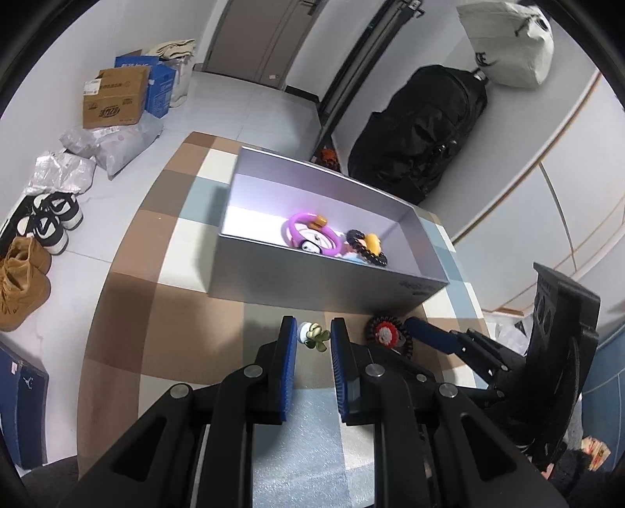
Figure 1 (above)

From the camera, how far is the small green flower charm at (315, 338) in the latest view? 0.124 m
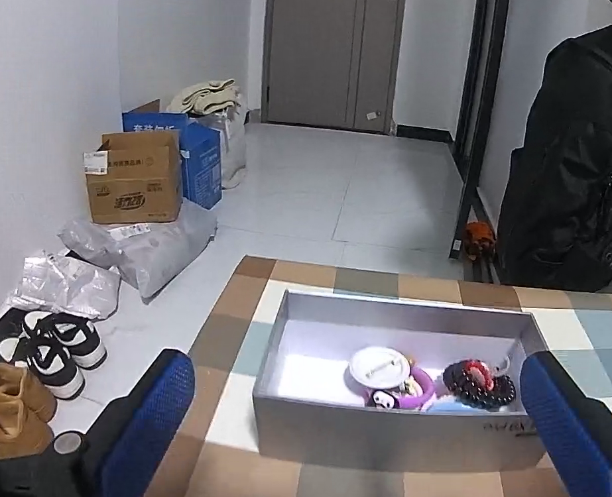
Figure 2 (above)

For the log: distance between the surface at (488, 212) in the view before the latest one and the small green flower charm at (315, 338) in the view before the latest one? 0.510 m
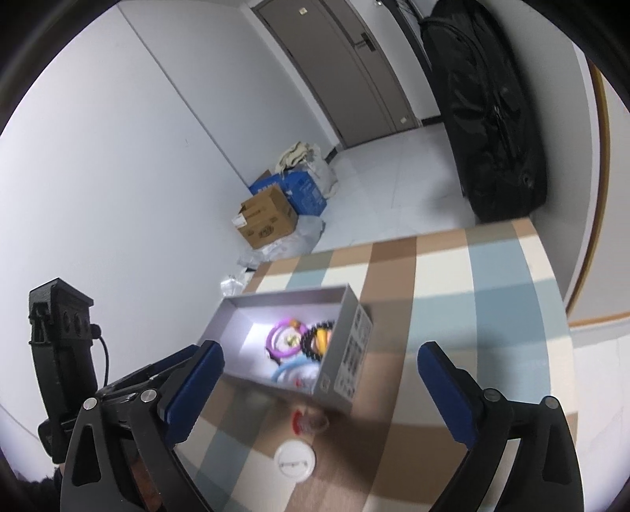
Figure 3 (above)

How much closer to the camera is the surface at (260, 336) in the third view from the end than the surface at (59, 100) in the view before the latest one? 0.755 m
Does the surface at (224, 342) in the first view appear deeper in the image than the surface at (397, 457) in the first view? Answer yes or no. Yes
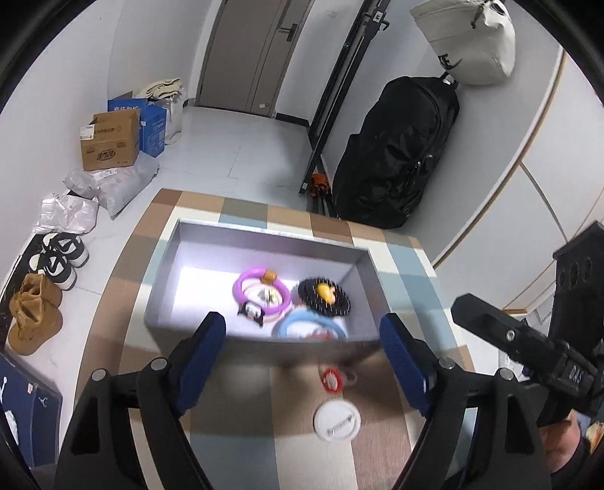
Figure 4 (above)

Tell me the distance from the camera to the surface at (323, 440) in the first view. 0.125 m
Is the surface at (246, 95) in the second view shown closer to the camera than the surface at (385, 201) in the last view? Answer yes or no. No
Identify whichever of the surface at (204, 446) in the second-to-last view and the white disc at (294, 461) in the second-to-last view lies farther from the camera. The surface at (204, 446) in the second-to-last view
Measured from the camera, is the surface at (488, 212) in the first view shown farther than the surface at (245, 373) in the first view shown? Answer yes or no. Yes
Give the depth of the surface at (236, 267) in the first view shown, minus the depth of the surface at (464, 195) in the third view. -0.784 m
